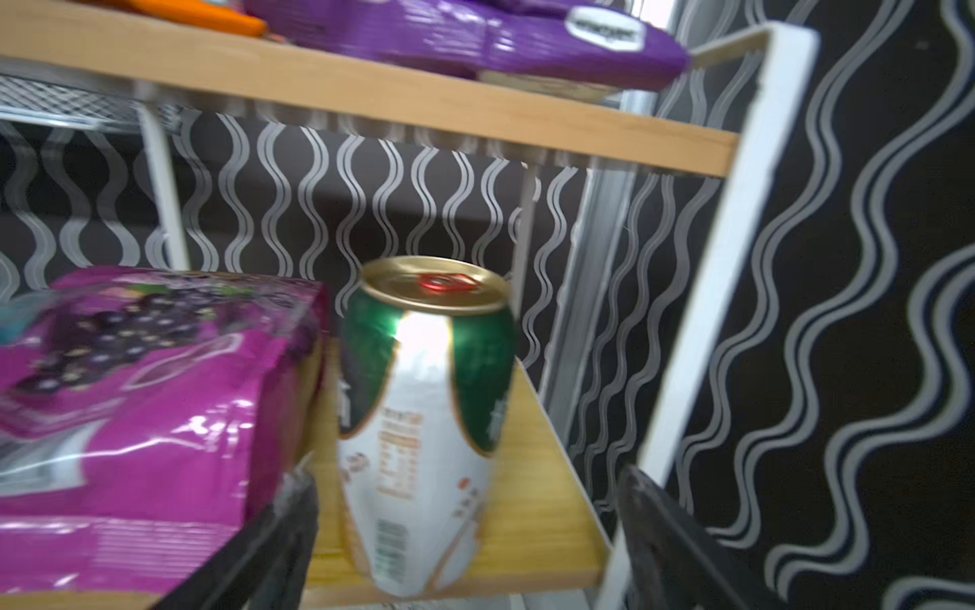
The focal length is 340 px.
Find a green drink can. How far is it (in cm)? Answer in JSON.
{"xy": [427, 412], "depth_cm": 10.3}
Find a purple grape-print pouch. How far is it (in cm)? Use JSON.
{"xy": [148, 395], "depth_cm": 11.8}
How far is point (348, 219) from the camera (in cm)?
40.4
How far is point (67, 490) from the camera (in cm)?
9.7
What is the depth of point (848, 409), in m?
0.174
